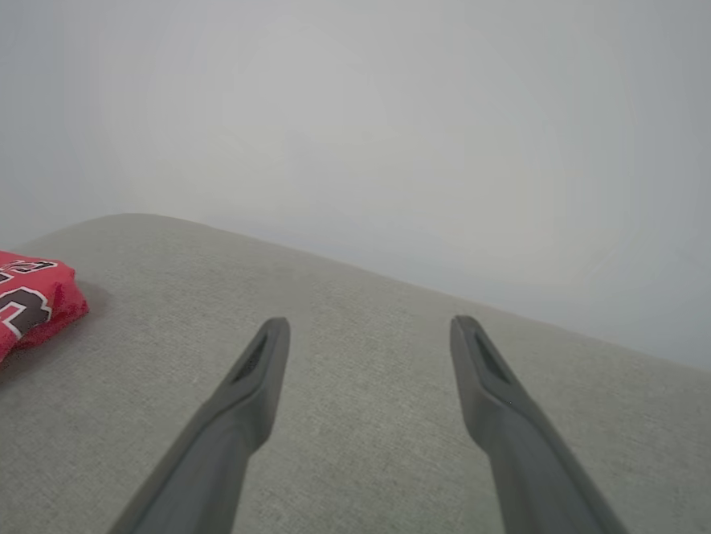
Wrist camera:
Operator: Of the two, the spot at pixel column 643, row 186 and the pale wall seen at column 410, row 92, which one is farther back?
Robot: The pale wall seen at column 410, row 92 is the more distant one.
Operator: From the camera, how far is the spot at pixel column 674, row 449?
Robot: That's 22.3 cm.
Operator: I need to know which is nearer the camera, the spot at pixel column 593, row 367 or the spot at pixel column 471, row 110.
Robot: The spot at pixel column 593, row 367 is the nearer one.
Operator: Less than 20 cm from the camera: is that where the spot at pixel column 467, row 26 is?
Robot: no
